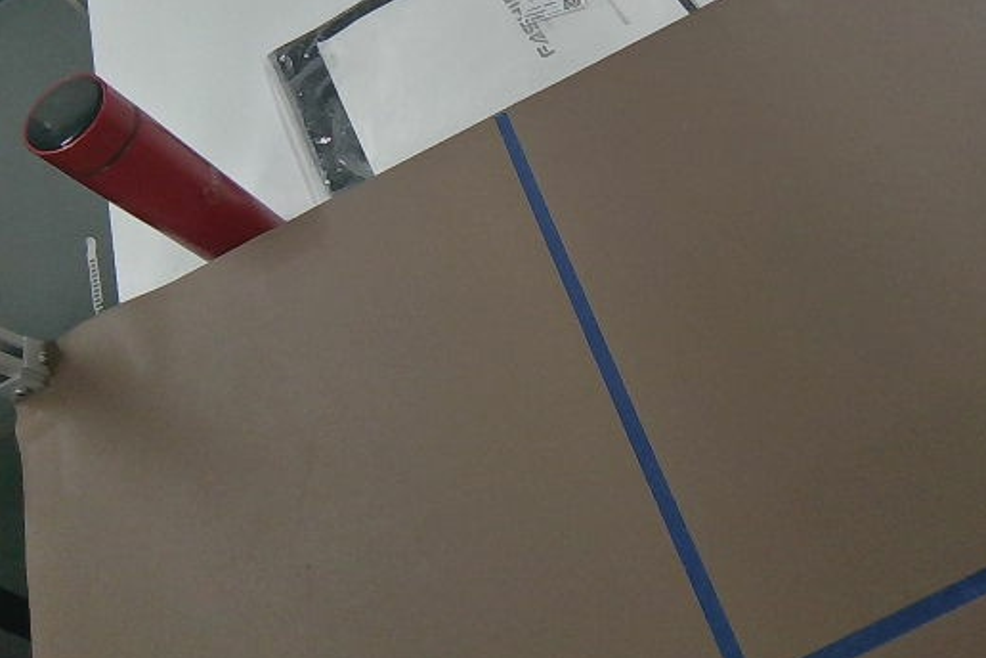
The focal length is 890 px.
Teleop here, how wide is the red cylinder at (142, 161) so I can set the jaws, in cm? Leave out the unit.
6
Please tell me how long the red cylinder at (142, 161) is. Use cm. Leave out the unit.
16
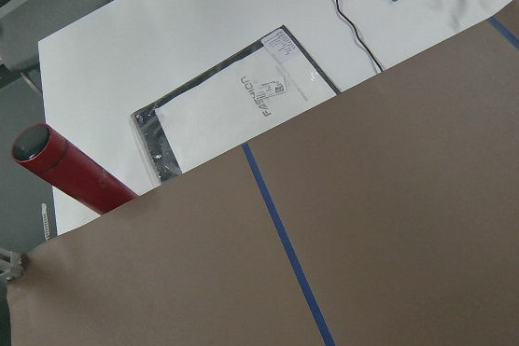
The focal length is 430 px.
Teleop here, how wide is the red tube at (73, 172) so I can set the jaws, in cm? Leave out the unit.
6
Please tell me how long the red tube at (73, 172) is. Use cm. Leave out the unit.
16
